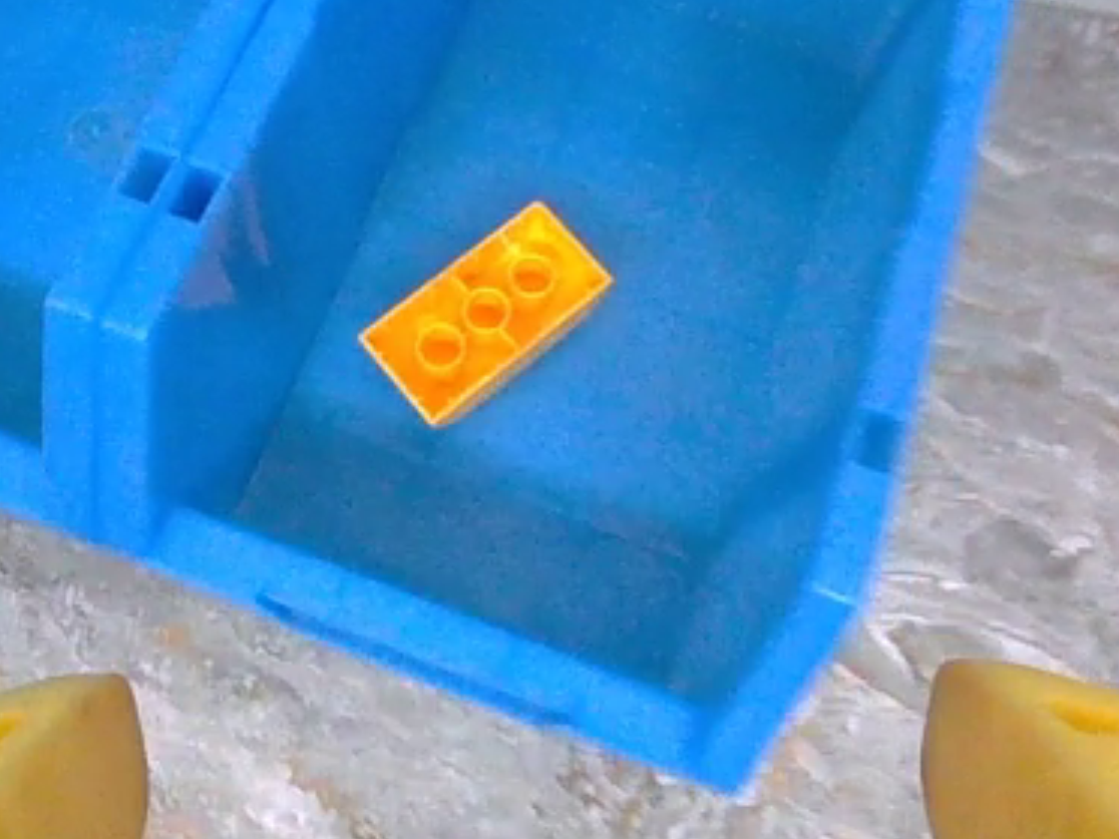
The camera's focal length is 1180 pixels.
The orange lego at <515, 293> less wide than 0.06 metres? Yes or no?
Yes.
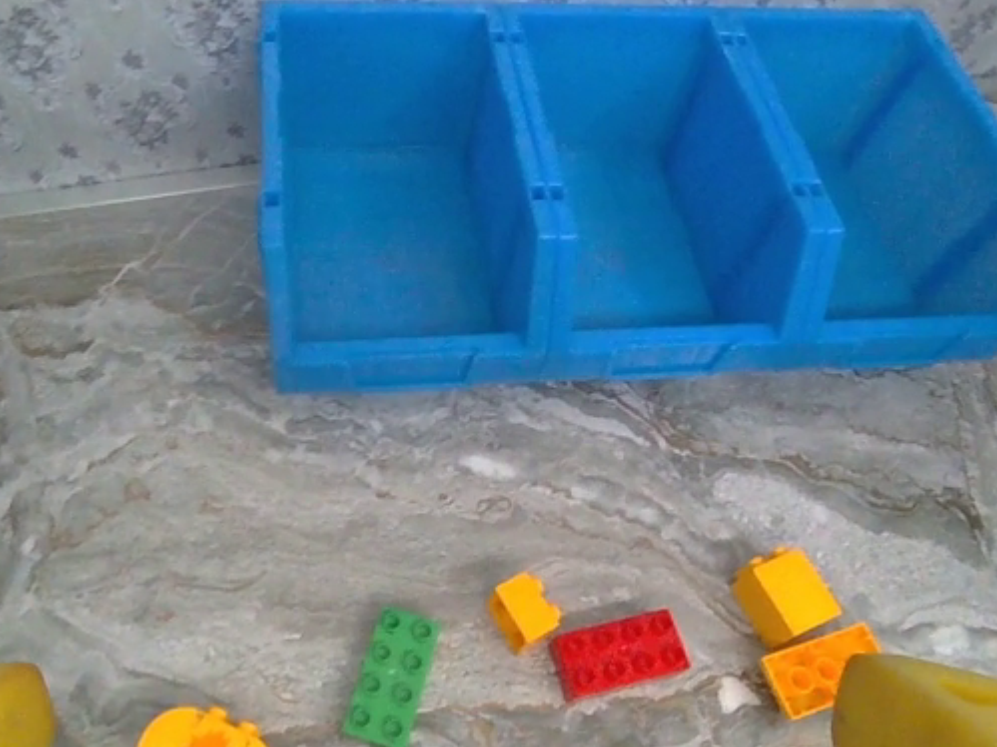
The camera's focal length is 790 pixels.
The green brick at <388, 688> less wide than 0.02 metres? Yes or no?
No.
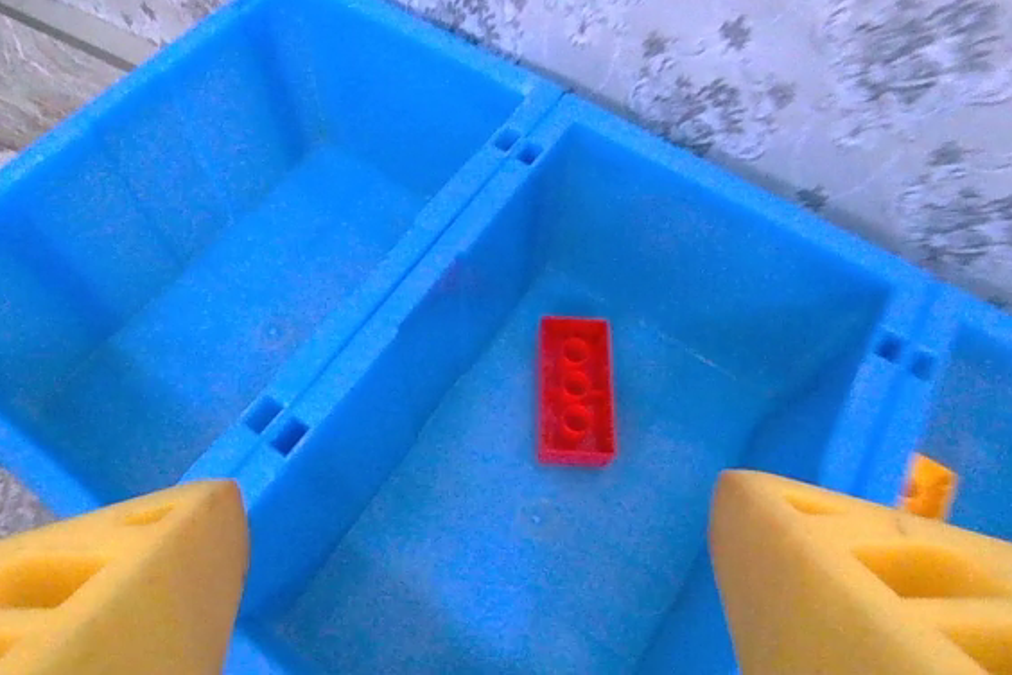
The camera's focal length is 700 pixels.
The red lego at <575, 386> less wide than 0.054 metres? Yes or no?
Yes.
